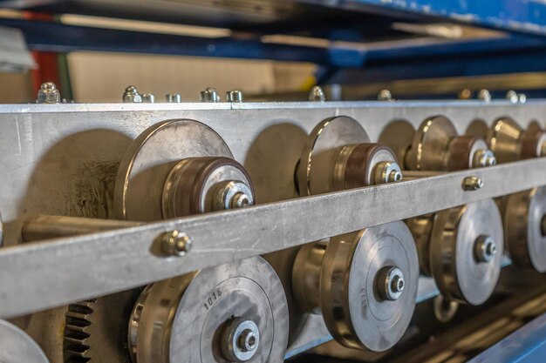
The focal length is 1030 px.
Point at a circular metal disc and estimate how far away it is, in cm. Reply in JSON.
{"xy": [360, 287], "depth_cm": 94.6}
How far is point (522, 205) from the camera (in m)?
1.23
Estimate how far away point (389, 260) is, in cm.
97.8
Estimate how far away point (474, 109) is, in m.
1.28
